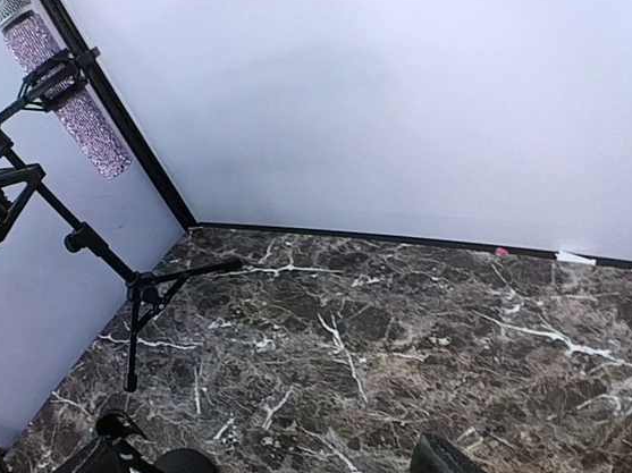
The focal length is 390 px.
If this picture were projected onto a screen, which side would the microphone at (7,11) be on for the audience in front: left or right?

left

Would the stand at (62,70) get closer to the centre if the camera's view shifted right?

no

